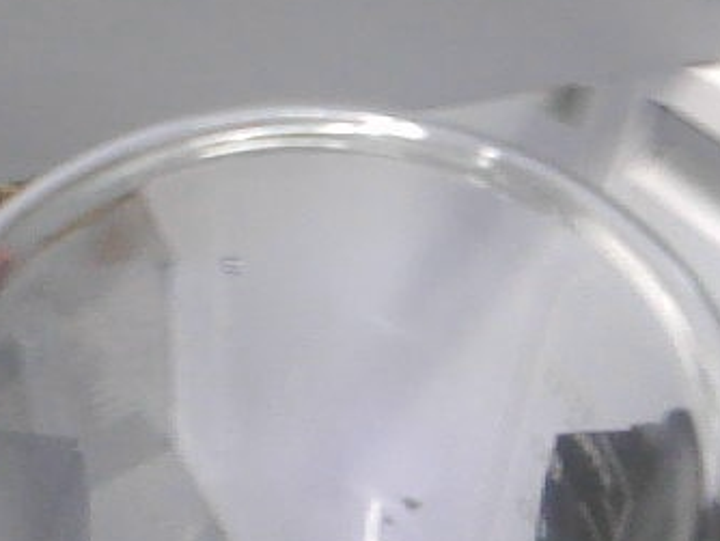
The range from the camera to the spot at (x=106, y=451) is 11.2 centimetres.
Measured from the camera, the spot at (x=33, y=537) is 9.7 centimetres away.
The real-world distance between the spot at (x=611, y=156) and the spot at (x=645, y=520) is approximately 45.8 centimetres.
The z-distance from the camera to the spot at (x=611, y=156) is 53.7 centimetres.
The spot at (x=445, y=160) and the spot at (x=33, y=423) sit about 4.7 centimetres from each other.
